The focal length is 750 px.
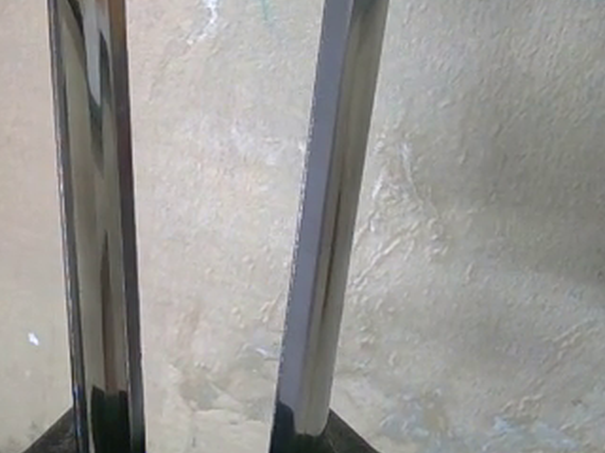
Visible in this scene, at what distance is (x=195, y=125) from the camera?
0.663 feet

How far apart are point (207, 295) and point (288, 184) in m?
0.049

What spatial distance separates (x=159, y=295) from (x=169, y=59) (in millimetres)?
75

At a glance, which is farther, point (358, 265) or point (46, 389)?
point (46, 389)

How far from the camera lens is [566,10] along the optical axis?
0.494 ft

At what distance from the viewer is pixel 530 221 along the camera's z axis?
0.167 metres

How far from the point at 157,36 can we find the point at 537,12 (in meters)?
0.094

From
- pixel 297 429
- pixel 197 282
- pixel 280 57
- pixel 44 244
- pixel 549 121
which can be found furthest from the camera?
pixel 44 244

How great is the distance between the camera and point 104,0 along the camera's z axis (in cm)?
9.4

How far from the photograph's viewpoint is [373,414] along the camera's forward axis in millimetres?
207

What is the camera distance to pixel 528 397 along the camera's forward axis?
7.17 inches

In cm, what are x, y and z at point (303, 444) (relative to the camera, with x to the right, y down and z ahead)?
(0.0, 3.3, 11.0)

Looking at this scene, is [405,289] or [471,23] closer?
[471,23]

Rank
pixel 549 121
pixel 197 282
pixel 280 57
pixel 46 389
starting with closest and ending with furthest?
pixel 549 121, pixel 280 57, pixel 197 282, pixel 46 389

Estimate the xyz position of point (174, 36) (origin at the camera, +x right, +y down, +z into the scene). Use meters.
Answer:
(-0.033, -0.048, 0.195)

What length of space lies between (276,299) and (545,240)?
0.246 ft

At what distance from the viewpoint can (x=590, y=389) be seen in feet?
0.571

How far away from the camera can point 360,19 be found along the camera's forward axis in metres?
0.095

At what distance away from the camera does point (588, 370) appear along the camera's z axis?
17.3cm

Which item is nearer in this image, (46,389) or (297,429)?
(297,429)

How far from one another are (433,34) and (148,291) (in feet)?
0.393

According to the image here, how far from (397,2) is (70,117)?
9.2 centimetres

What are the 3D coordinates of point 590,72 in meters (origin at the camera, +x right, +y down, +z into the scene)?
(0.054, -0.028, 0.152)
